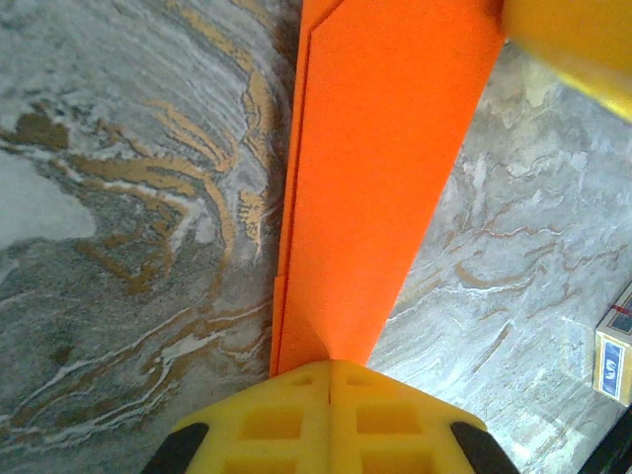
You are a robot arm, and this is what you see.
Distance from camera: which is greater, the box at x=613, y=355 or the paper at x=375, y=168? box
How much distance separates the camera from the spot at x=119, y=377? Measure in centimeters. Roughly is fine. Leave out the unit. 6
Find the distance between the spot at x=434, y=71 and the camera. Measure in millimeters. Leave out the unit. 81
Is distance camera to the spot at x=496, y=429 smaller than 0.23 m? yes
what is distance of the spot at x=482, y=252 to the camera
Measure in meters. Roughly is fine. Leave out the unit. 0.12
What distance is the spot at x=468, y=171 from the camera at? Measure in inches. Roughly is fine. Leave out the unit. 4
